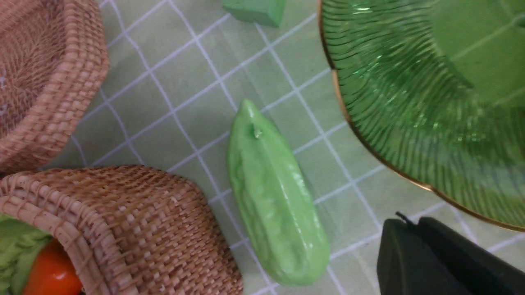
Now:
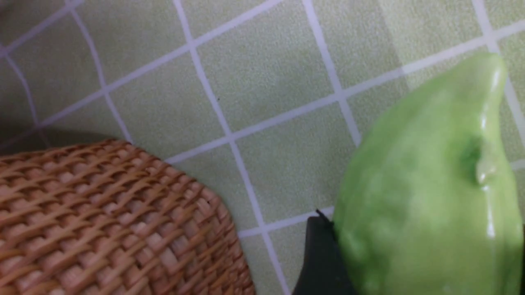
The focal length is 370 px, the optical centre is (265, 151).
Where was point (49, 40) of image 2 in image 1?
[94, 119]
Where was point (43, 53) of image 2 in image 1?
[90, 127]
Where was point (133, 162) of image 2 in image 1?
[148, 171]
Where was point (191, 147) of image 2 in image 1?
[177, 161]
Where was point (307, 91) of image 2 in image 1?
[230, 124]
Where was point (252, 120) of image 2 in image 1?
[207, 142]
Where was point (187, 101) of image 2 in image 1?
[173, 139]
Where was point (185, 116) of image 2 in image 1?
[173, 146]
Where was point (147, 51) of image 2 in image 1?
[150, 117]
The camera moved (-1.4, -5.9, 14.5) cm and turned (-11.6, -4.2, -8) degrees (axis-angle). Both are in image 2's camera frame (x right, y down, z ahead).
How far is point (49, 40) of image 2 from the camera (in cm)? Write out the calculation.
In image 1: (94, 119)
Lens distortion: small
Without the rotation = (94, 119) rotated by (11.6, 4.2, 8) degrees = (130, 21)
Shift in x = 130 − 49 = 81 px
Pixels from centre = 130 − 265 = -135 px
Depth = (focal length × move right − pixels from centre × move ahead) ÷ shift = (370 × (-1.4) − (-135) × 14.5) ÷ 81 = (-518 − (-1957.5)) ÷ 81 = 1439.5 ÷ 81 = 17.8 cm
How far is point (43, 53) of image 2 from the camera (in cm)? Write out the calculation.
In image 1: (90, 127)
Lens distortion: small
Without the rotation = (90, 127) rotated by (11.6, 4.2, 8) degrees = (126, 29)
Shift in x = 126 − 43 = 83 px
Pixels from centre = 126 − 265 = -139 px
Depth = (focal length × move right − pixels from centre × move ahead) ÷ shift = (370 × (-1.4) − (-139) × 14.5) ÷ 83 = (-518 − (-2015.5)) ÷ 83 = 1497.5 ÷ 83 = 18.0 cm
